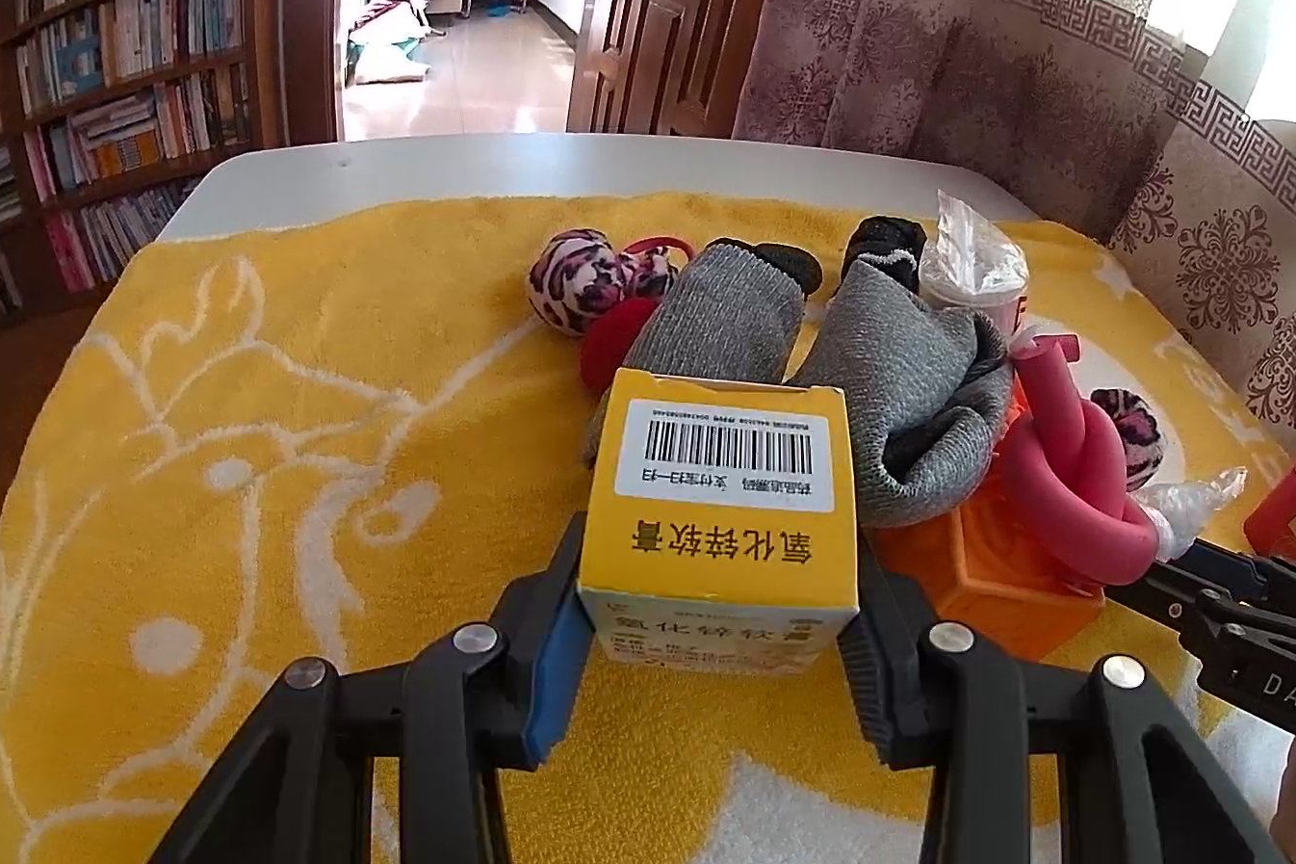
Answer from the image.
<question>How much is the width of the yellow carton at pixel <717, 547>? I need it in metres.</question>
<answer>0.043 metres</answer>
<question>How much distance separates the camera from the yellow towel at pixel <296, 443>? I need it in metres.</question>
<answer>0.174 metres</answer>
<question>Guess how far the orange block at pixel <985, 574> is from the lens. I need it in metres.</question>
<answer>0.133 metres</answer>
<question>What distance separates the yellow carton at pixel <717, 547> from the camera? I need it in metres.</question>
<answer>0.089 metres</answer>
